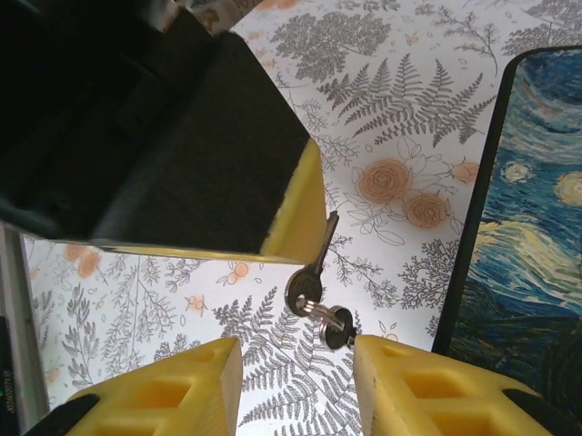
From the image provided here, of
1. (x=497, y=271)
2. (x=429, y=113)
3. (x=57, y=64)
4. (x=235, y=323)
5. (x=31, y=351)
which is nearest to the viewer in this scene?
(x=57, y=64)

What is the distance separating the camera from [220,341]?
8.7 cm

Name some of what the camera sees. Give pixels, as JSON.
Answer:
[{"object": "key", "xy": [325, 238]}, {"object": "ring", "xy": [309, 304]}]

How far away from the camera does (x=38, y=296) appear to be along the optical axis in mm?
369

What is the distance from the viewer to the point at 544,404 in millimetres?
59

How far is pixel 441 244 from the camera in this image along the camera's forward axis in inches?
8.96

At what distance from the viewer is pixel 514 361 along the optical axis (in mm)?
112

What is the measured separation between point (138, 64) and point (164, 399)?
0.070 m

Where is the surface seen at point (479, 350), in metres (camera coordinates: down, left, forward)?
(0.044, -0.062, 0.118)

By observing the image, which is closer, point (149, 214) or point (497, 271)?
point (149, 214)

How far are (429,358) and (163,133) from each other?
0.075 meters

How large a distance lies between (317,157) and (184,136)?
0.038m

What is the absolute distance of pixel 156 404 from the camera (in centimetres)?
7.2

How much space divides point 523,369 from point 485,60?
26.3 centimetres

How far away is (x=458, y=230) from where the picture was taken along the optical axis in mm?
228

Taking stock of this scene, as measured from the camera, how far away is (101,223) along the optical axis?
0.230 feet

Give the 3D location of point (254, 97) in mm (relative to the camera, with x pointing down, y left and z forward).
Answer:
(-29, 10, 86)

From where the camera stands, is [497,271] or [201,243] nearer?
[201,243]
